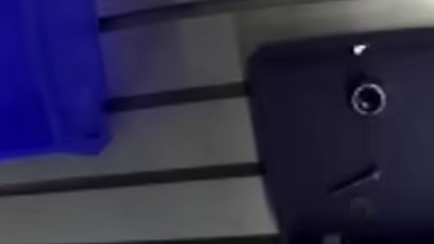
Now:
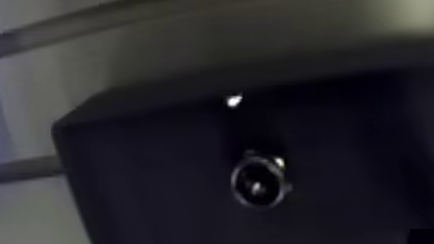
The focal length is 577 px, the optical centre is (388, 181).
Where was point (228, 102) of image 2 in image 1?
[354, 49]
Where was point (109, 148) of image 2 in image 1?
[275, 77]
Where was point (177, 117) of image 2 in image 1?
[319, 60]
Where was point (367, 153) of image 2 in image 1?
[429, 86]
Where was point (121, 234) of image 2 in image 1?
[275, 131]
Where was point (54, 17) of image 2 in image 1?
out of view
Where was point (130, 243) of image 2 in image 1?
[278, 138]
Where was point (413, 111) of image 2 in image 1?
out of view
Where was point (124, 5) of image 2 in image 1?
out of view
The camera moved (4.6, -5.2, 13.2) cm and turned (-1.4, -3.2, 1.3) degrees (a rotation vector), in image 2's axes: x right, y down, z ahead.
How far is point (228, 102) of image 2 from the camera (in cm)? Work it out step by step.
In image 1: (354, 49)
Lens distortion: too large to triangulate
Estimated depth ≈ 16.9 cm
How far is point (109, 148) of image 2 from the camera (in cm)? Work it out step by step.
In image 1: (275, 77)
Lens distortion: too large to triangulate
Estimated depth ≈ 17.2 cm
